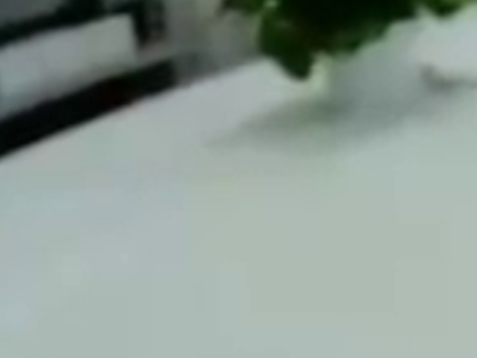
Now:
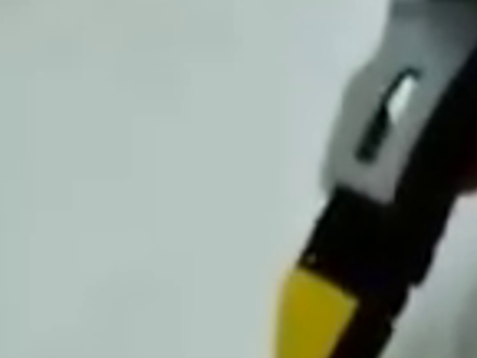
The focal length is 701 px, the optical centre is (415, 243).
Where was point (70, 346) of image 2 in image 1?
out of view
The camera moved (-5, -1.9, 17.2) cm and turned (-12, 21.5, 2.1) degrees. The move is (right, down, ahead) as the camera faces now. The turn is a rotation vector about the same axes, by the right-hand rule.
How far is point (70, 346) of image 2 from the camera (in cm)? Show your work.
Same point in image 1: out of view, so can't triangulate
Estimated depth ≈ 19.8 cm
